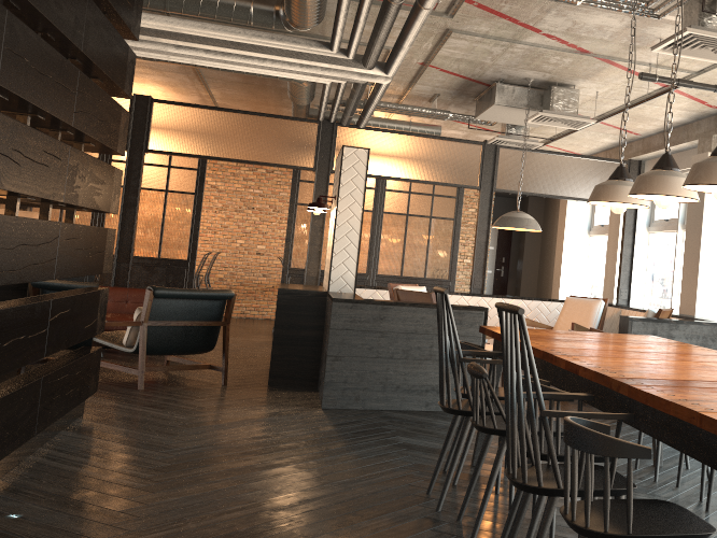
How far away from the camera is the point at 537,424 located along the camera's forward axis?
13.1ft

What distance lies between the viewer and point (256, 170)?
16.0 m

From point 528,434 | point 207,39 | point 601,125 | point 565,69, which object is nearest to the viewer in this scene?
point 528,434

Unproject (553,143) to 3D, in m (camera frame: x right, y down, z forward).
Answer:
(2.85, -1.88, 13.28)

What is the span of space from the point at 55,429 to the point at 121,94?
7.00ft

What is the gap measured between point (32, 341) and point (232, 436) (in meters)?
1.48

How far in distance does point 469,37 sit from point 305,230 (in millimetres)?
5107

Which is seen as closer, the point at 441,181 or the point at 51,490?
the point at 51,490

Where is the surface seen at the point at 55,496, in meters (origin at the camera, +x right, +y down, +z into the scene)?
(-1.24, 0.98, 4.53)

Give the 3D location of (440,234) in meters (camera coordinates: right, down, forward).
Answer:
(1.10, -0.47, 12.42)

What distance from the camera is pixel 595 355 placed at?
3.92 metres

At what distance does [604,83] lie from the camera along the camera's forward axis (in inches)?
342

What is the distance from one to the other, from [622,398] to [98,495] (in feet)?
8.29

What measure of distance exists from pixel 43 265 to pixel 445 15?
357cm

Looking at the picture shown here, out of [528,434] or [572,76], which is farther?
[572,76]

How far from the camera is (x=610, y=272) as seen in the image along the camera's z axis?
12.5 meters

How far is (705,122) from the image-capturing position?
9.76 m

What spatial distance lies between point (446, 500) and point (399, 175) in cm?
721

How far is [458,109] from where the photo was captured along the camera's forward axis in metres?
11.4

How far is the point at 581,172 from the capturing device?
11.5 metres

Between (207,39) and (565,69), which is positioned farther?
(565,69)

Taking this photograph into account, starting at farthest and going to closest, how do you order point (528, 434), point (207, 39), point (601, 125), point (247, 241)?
point (247, 241), point (601, 125), point (207, 39), point (528, 434)

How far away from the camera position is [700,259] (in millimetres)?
9525
